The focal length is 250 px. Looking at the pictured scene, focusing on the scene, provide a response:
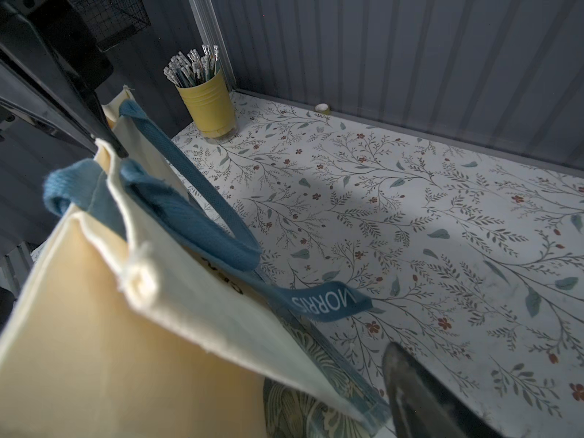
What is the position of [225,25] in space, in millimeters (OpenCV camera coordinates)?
(-199, -531, 701)

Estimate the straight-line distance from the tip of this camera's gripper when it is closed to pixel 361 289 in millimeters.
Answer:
312

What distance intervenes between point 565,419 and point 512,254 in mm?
182

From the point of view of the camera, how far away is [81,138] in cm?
14.0

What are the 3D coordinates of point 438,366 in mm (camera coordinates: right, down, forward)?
(179, 169, 319)

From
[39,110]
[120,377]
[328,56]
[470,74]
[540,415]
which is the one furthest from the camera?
[328,56]

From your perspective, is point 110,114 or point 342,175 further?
point 342,175

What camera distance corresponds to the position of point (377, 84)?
579 millimetres

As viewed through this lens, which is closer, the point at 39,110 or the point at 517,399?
the point at 39,110

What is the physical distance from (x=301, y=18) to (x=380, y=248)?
1.692ft

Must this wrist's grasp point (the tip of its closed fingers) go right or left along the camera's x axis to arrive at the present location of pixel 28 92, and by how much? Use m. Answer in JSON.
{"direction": "left", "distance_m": 0.137}

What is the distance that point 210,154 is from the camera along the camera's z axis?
632 millimetres

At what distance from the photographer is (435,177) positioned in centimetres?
48.0

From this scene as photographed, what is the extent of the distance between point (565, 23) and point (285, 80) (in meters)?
0.547

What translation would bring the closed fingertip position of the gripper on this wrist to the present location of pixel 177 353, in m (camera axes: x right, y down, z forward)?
(-0.032, -0.008, -0.016)

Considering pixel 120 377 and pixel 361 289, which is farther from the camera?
pixel 361 289

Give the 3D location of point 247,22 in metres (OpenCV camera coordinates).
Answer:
(-0.123, -0.499, 0.651)

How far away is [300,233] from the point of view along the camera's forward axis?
18.02 inches

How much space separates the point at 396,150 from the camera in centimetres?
53.5

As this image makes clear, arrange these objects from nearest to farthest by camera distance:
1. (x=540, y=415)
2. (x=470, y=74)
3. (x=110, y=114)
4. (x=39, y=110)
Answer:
(x=39, y=110) < (x=110, y=114) < (x=540, y=415) < (x=470, y=74)

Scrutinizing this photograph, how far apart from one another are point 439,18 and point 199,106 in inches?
19.50

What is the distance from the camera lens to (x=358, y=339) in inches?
13.65

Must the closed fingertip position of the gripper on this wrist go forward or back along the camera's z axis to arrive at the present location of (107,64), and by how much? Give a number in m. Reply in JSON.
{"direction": "forward", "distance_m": 0.067}

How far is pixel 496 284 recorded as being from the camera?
1.186ft

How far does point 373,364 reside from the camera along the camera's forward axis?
0.329 m

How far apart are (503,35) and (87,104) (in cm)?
57.6
